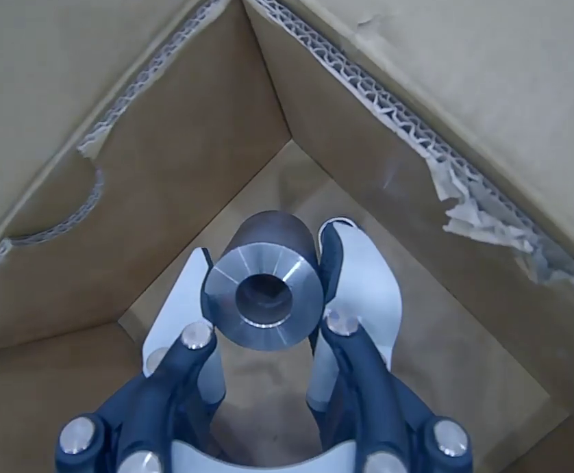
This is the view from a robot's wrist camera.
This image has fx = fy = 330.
<question>At what distance from the camera does the spot at column 1, row 354 appear?
a) 26.4 cm
b) 18.4 cm</question>
<answer>b</answer>
<question>I'm checking: the spot at column 139, row 76 further than 6 cm from the camera?
a) Yes
b) No</question>
<answer>a</answer>
<question>distance from camera to the spot at column 529, row 457?
a) 13.4 cm
b) 8.2 cm
c) 5.0 cm
d) 21.9 cm</question>
<answer>d</answer>
<question>So which is further, the spot at column 158, row 48 or the spot at column 473, row 358?
a) the spot at column 473, row 358
b) the spot at column 158, row 48</question>
<answer>a</answer>
<question>What depth would a depth sensor at the camera report for the spot at column 81, row 134?
a) 6.9 cm
b) 21.7 cm
c) 3.9 cm
d) 12.2 cm</question>
<answer>d</answer>
<question>From the spot at column 81, row 134, how far is the spot at column 1, row 354?
a) 15.3 cm
b) 109.9 cm
c) 29.5 cm
d) 56.9 cm</question>
<answer>a</answer>
<question>distance camera the spot at column 92, row 33
a) 19.4 cm
b) 10.2 cm</question>
<answer>b</answer>
